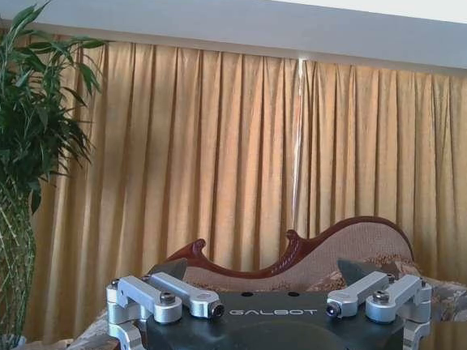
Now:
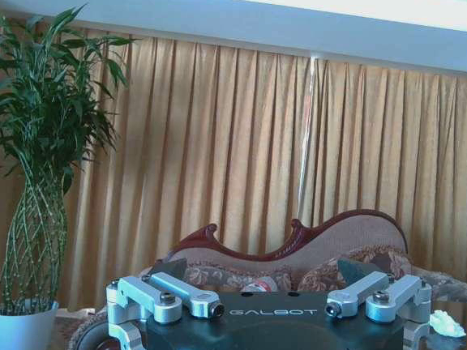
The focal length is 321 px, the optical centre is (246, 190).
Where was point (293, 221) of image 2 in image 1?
[289, 232]
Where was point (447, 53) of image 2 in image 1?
[441, 49]
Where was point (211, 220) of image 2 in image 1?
[199, 236]
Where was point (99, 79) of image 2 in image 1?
[73, 88]
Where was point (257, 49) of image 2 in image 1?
[242, 51]
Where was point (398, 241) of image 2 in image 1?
[403, 249]
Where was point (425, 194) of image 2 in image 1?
[425, 197]
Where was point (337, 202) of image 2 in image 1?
[334, 210]
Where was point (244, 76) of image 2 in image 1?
[229, 81]
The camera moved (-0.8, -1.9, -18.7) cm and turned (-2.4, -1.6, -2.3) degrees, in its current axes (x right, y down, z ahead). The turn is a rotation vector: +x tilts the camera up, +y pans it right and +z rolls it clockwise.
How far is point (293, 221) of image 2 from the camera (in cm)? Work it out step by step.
In image 1: (289, 232)
Lens distortion: small
Corrected for the turn = (289, 232) rotated by (2.4, 1.6, 2.3) degrees = (296, 220)
Disparity in x = 296 - 293 = 3 px, too small to triangulate
Depth ≈ 217.6 cm
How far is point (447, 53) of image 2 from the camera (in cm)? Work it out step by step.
In image 1: (441, 49)
Lens distortion: small
Corrected for the turn = (441, 49) rotated by (2.4, 1.6, 2.3) degrees = (463, 38)
Disparity in x = 463 - 447 = 16 px
Pixels from centre = 463 - 246 = 217 px
Depth = (focal length * move right - pixels from centre * move ahead) / disparity = (321 * (-0.8) - 217 * (-18.7)) / 16 = (-256.8 - (-4057.9)) / 16 = 3801.1 / 16 = 237.6 cm
